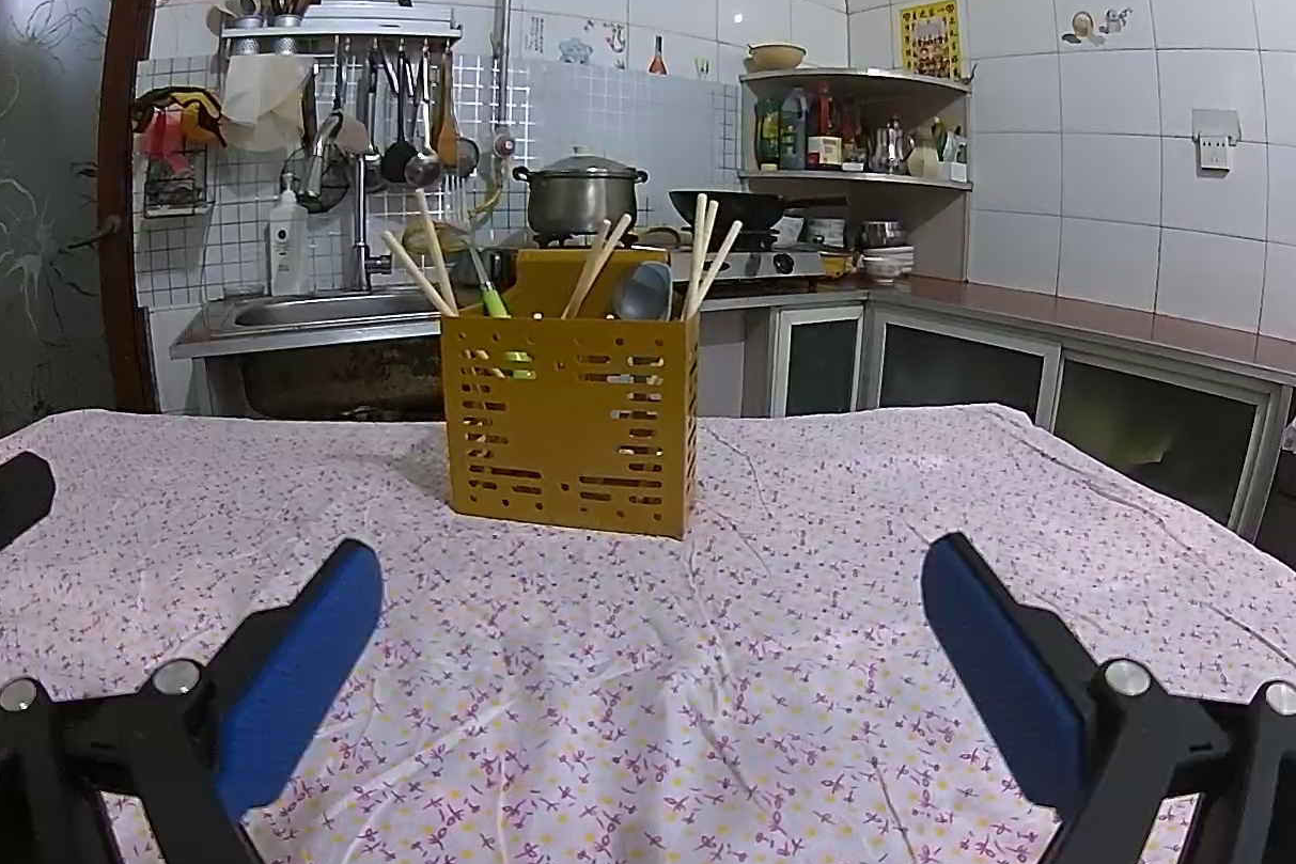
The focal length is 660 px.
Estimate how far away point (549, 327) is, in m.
0.376
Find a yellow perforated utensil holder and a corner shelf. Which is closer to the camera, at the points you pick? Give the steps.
Yellow perforated utensil holder: pixel (571, 419), depth ≈ 38.4 cm
Corner shelf: pixel (860, 126), depth ≈ 198.2 cm
Depths: 38.4 < 198.2
Closer to the camera: yellow perforated utensil holder
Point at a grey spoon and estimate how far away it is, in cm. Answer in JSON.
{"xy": [646, 292], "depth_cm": 43.3}
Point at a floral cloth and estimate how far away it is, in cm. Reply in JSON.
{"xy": [646, 713], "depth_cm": 23.0}
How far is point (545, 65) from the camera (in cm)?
165.2
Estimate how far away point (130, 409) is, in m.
1.242
